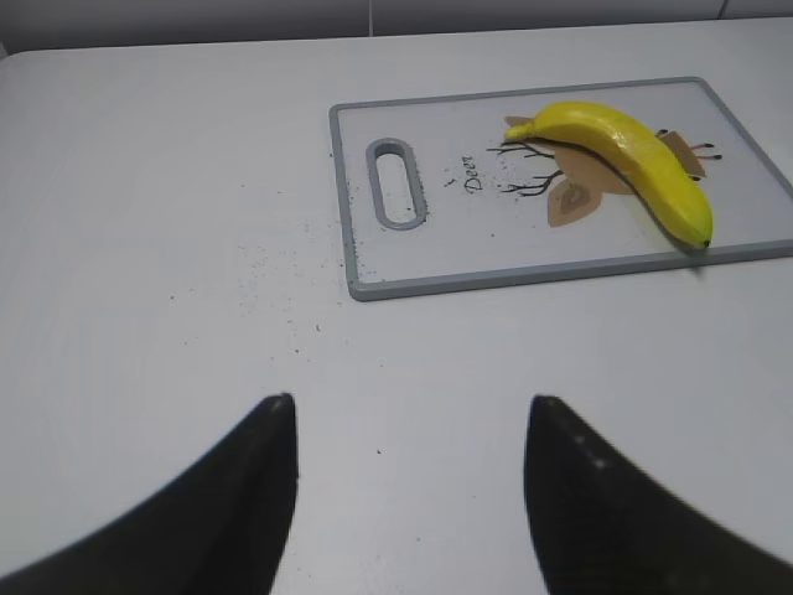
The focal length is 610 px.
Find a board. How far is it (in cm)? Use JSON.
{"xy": [452, 223], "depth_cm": 46.6}
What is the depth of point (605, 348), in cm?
40.3
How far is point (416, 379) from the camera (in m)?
0.387
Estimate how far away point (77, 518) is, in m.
0.332
